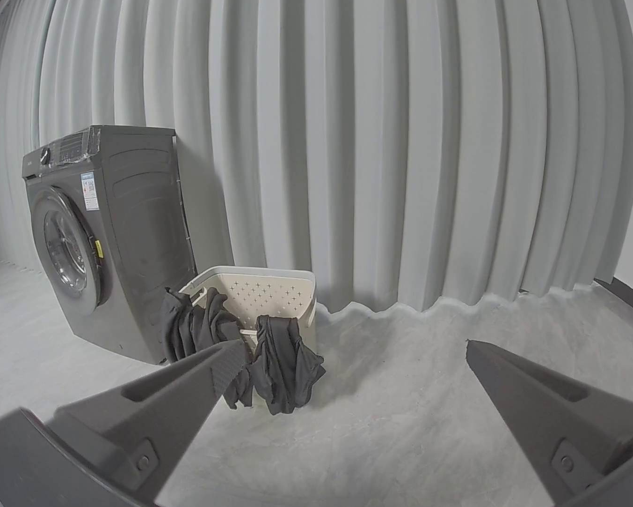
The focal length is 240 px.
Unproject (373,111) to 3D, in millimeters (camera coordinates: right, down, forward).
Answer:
(197, -509, 765)

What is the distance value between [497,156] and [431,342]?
76.9cm

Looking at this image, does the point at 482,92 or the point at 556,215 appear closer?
the point at 482,92

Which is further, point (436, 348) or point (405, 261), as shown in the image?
point (405, 261)

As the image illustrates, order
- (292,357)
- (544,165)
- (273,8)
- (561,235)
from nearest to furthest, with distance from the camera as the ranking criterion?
(292,357) → (273,8) → (544,165) → (561,235)

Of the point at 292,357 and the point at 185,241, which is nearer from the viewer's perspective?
the point at 292,357

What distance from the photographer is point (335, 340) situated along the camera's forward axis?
957 millimetres

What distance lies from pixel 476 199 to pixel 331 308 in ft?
2.52

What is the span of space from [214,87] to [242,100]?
0.14 metres

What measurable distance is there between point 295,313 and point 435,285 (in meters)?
0.62

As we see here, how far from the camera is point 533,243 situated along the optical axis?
0.87 metres

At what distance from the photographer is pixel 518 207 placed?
0.81 metres

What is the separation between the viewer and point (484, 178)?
2.550 feet

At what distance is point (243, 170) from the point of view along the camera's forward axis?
3.053ft

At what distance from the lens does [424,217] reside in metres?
0.88

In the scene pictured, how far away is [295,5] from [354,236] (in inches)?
37.81

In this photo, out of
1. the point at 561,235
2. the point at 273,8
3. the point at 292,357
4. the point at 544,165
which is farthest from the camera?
the point at 561,235

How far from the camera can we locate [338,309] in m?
1.10

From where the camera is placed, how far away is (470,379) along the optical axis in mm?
680

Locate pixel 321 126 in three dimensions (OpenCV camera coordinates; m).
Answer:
(0.009, -0.451, 0.798)

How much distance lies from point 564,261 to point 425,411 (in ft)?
3.45

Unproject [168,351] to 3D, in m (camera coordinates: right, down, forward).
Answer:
(-0.382, 0.257, 0.570)

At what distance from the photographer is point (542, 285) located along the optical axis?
0.92 meters
